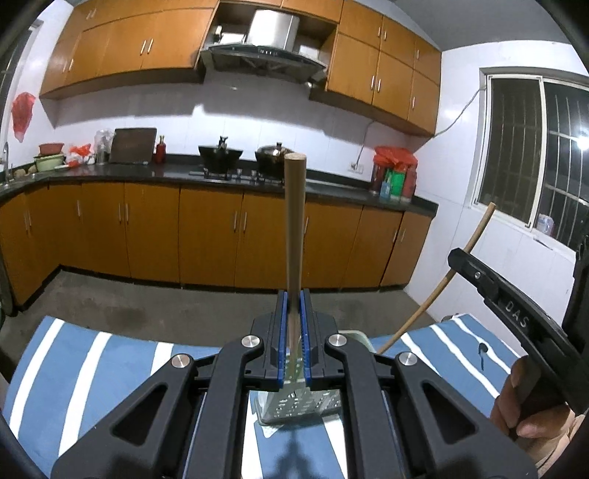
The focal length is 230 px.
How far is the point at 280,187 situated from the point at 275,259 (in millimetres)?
468

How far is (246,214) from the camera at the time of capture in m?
1.307

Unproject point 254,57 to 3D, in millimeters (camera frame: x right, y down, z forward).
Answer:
(-251, -1148, 1082)

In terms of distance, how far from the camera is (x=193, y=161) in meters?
1.577

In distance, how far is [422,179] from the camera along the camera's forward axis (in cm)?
182.2

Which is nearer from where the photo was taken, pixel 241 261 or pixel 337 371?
pixel 337 371

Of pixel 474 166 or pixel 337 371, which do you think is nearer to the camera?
pixel 337 371

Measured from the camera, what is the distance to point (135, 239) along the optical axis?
3.859 ft

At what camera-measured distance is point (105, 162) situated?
1.315 meters

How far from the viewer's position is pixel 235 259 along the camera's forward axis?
4.615 feet

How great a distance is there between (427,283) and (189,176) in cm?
198.1

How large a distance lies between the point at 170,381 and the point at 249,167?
179.3cm

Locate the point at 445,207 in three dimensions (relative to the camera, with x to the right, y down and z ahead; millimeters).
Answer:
(1245, -259, 1556)

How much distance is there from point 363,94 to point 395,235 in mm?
1107

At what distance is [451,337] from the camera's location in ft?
1.559

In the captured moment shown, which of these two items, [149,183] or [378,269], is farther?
[378,269]

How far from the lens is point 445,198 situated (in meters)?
1.562

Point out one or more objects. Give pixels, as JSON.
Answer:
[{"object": "wooden chopstick", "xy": [294, 228]}]
